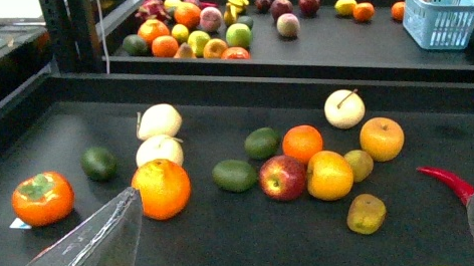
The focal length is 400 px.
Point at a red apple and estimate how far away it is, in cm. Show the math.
Position in the image: (281, 175)
Edges: (259, 177), (305, 177)
Span in pixels = 305 - 259 = 46 px
Physical span ≈ 8.0 cm
Distance from the camera = focal length · physical span / span in pixels = 400 · 8.0 / 46 = 69.6 cm
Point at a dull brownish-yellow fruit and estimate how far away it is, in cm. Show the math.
Position in the image: (366, 215)
Edges: (357, 232), (375, 197)
Span in pixels = √((375 - 357)² + (232 - 197)²) = 39 px
Physical span ≈ 6.4 cm
Distance from the camera = focal length · physical span / span in pixels = 400 · 6.4 / 39 = 65.6 cm
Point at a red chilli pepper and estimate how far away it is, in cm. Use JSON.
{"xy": [462, 185], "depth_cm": 71.9}
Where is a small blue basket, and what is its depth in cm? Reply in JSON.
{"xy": [440, 21], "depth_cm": 131.4}
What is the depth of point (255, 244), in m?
0.62
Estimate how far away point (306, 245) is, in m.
0.62
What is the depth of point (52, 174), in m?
0.67
